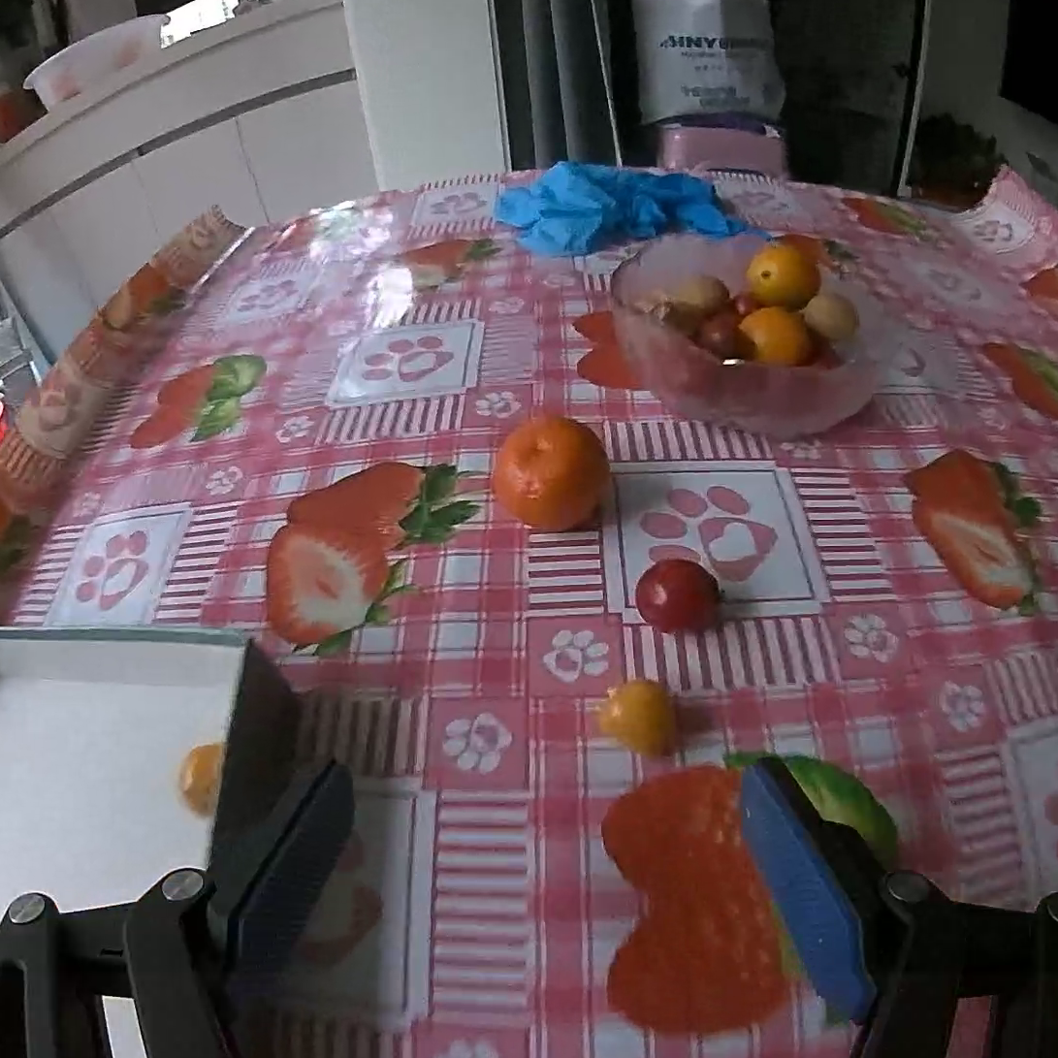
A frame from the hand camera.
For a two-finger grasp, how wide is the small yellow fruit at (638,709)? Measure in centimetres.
It measures about 2.2 cm.
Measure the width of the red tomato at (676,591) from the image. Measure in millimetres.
I'd estimate 26 mm.
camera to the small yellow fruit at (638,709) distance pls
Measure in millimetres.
I'd say 158 mm.
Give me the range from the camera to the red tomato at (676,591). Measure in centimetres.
It's about 17.6 cm away.
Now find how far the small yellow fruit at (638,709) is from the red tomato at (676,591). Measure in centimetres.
Close to 3.9 cm.
